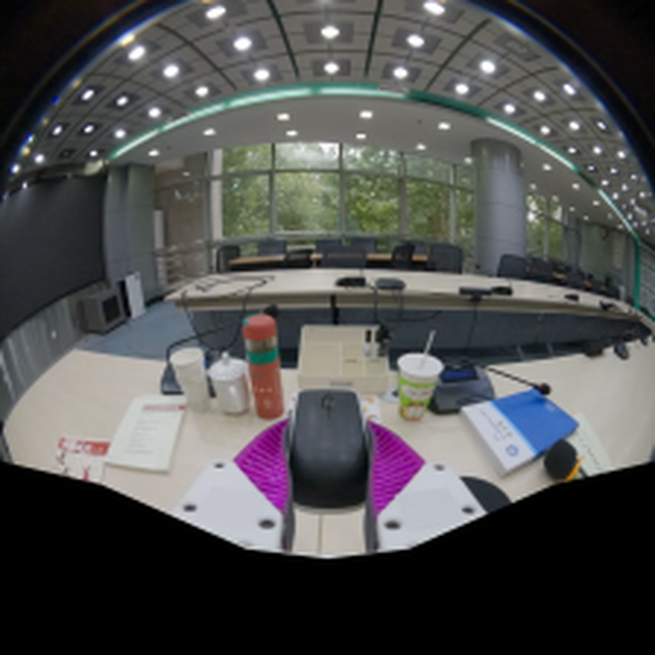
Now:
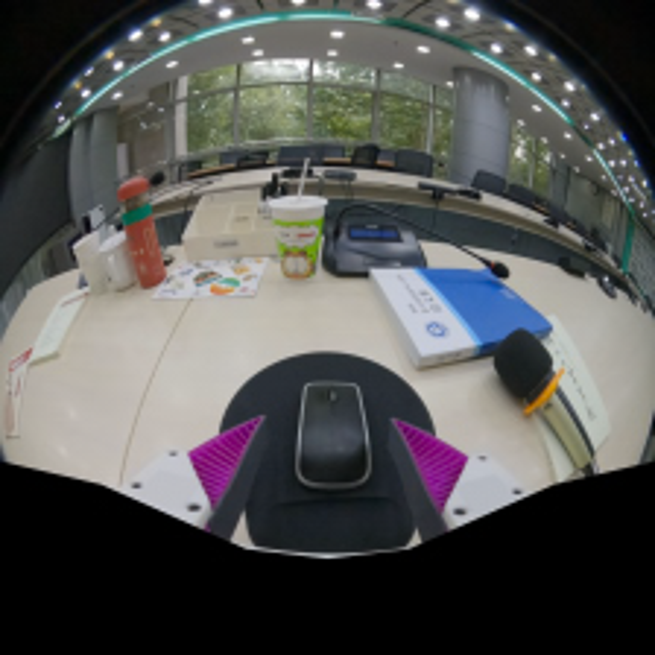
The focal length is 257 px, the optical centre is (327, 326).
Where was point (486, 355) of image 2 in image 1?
[539, 457]
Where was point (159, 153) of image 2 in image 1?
[194, 230]
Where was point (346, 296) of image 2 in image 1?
[449, 432]
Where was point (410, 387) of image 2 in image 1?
[500, 489]
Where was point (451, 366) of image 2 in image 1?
[519, 470]
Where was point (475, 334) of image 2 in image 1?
[532, 447]
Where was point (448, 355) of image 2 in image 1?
[519, 465]
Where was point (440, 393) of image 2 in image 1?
[515, 488]
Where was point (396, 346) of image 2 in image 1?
[488, 465]
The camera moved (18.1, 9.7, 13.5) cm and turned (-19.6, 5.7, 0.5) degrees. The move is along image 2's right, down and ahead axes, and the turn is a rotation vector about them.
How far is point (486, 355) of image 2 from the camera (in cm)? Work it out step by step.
Same point in image 1: (539, 457)
Lens distortion: too large to triangulate
Estimated depth ≈ 30.7 cm
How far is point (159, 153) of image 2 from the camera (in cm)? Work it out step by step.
Same point in image 1: (194, 230)
Lens distortion: too large to triangulate
Estimated depth ≈ 331.3 cm
